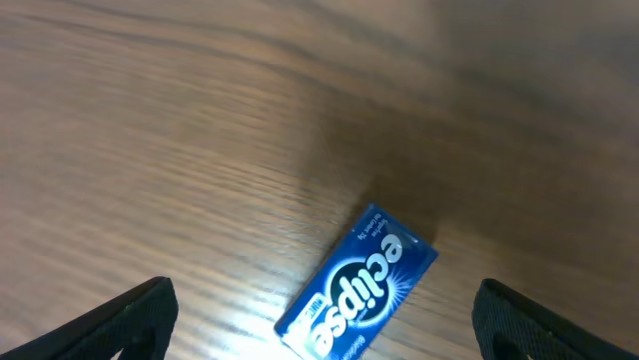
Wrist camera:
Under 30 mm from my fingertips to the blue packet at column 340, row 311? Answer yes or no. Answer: no
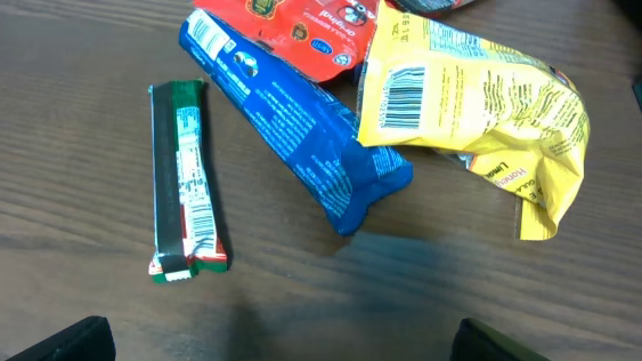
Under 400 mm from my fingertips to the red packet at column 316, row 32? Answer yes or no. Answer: yes
